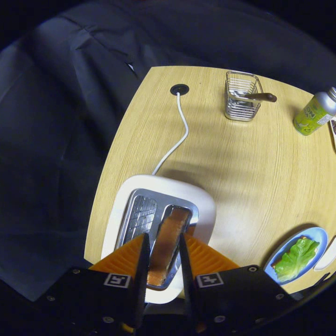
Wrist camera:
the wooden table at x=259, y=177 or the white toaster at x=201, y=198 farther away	wooden table
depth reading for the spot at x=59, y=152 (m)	0.505
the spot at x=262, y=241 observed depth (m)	0.252
